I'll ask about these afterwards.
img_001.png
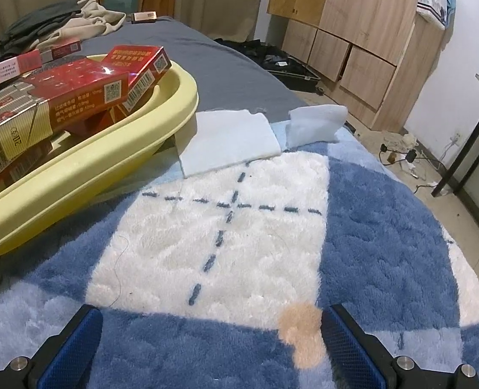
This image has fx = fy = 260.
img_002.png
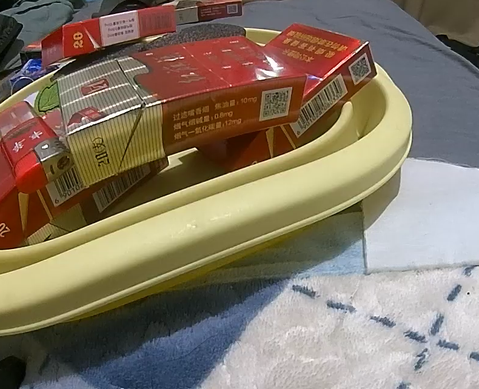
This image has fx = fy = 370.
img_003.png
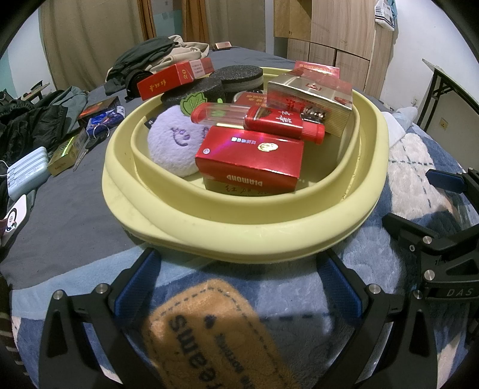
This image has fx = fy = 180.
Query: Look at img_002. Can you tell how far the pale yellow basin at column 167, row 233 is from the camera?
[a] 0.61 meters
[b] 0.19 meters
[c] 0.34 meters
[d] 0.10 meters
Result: d
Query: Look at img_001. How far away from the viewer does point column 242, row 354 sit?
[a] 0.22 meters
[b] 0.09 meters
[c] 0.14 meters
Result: b
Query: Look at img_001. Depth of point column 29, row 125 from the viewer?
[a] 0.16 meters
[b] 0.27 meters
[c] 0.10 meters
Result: c
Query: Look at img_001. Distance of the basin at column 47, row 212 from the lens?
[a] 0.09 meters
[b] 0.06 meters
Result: a
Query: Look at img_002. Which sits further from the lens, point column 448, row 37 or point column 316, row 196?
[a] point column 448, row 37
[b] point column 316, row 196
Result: a
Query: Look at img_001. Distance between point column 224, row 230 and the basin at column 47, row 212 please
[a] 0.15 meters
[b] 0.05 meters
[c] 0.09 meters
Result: c
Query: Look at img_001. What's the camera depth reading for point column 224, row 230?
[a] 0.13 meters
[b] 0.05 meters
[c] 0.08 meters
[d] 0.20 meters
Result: a
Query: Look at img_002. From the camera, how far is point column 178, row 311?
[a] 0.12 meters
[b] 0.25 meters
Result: a
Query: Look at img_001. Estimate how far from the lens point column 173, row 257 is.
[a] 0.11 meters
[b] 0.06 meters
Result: a
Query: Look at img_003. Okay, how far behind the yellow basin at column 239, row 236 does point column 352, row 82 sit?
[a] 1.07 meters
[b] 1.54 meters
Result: a
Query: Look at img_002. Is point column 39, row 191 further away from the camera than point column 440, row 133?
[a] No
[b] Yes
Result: a
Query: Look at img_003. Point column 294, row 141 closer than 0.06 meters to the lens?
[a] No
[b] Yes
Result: a
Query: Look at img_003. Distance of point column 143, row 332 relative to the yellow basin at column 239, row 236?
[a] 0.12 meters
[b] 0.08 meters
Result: b
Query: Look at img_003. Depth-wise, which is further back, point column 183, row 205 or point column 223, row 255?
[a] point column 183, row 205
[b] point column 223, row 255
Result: a
